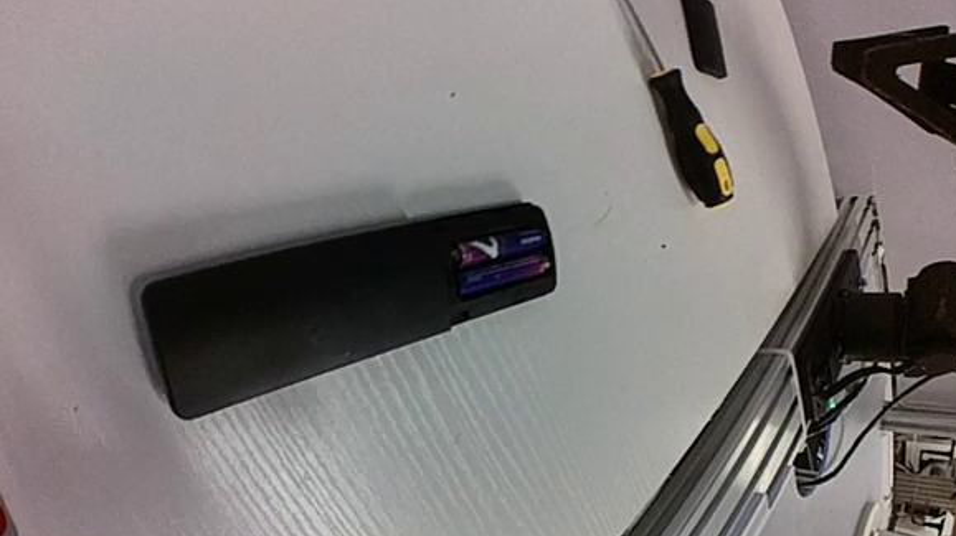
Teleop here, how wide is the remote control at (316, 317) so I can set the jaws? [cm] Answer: 3.8cm
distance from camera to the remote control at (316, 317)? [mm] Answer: 155mm
